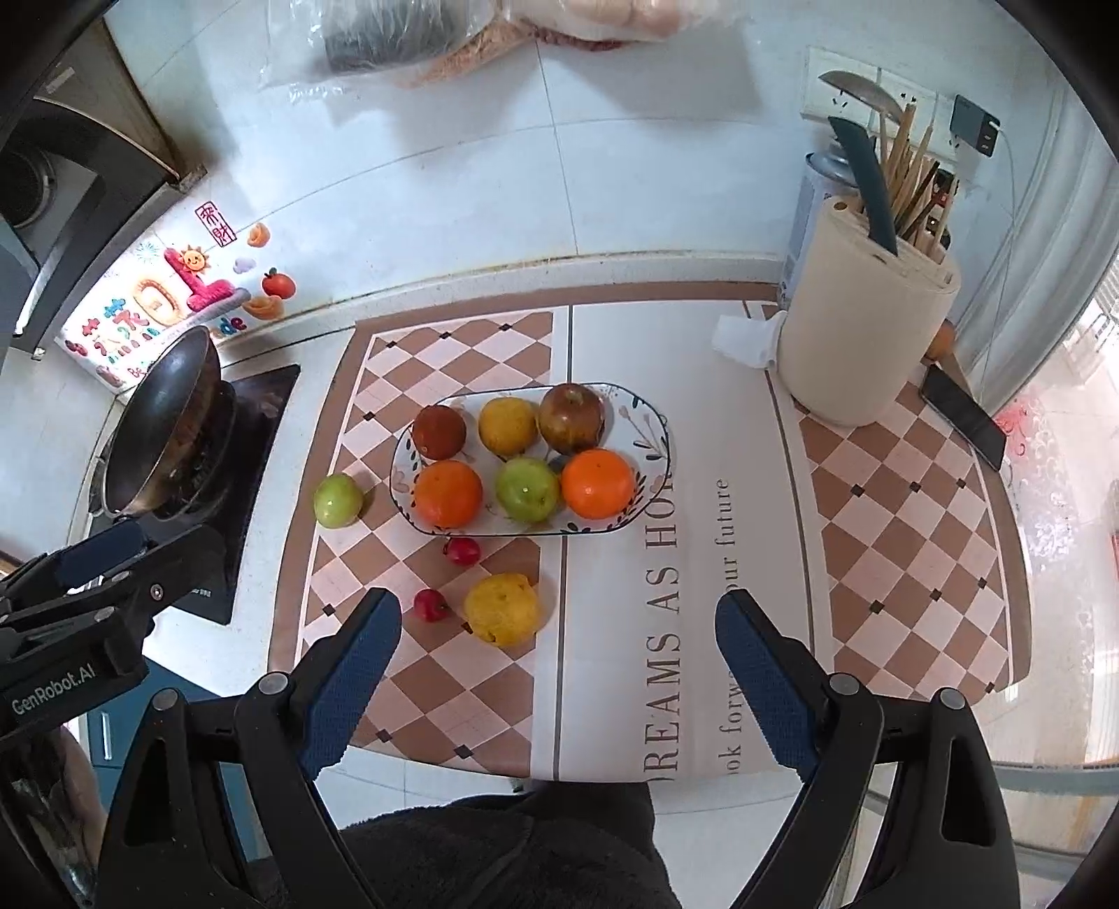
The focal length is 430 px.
Horizontally in the photo, is the path from the oval plate located at (646, 434) to the green apple located at (339, 498) to the right or to the left?
=> left
Hey, can you tell me if the yellow fruit located at (501, 609) is narrower than 0.09 m? Answer yes or no.
=> yes
With respect to the yellow fruit located at (501, 609), does the oval plate located at (646, 434) appear down or up in the frame?
=> up
